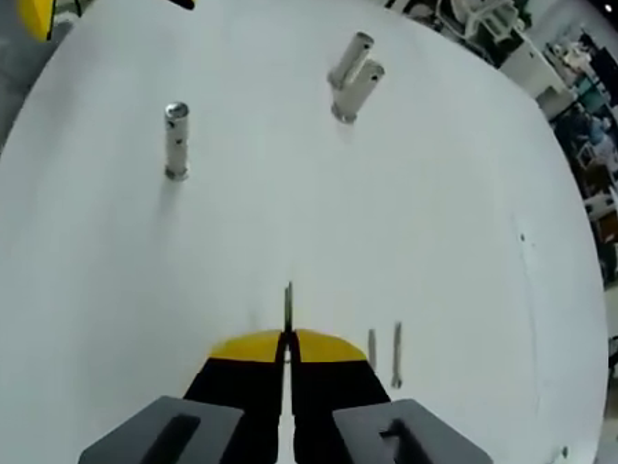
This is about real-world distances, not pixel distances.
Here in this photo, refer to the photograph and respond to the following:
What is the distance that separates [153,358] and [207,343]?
3.5 centimetres

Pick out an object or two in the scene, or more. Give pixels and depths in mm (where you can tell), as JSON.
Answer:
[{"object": "white tabletop", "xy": [240, 225], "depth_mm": 193}, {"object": "lone metal pin", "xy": [176, 139], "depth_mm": 147}, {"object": "cotter pin", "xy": [288, 307]}]

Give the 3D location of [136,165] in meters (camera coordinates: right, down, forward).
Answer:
(-0.121, -0.045, 0.176)

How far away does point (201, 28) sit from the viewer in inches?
9.62

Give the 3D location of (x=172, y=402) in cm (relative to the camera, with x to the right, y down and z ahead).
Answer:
(-3.1, 4.2, 5.6)

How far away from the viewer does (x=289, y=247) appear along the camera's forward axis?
7.92 inches

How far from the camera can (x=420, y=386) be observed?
0.20 metres

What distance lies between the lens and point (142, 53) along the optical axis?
20.7cm

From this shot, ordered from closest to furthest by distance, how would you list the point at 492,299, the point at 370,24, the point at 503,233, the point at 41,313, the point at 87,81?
the point at 41,313, the point at 87,81, the point at 492,299, the point at 503,233, the point at 370,24

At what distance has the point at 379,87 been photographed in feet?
1.02

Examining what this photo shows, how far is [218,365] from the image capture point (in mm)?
77

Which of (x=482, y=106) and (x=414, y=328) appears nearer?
(x=414, y=328)

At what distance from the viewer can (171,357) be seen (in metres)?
0.15

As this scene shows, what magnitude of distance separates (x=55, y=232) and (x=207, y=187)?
0.11 meters

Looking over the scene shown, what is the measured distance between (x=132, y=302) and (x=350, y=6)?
520 millimetres

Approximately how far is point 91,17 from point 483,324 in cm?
55.1

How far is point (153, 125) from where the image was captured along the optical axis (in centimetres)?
19.0

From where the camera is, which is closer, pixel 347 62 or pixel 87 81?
pixel 87 81
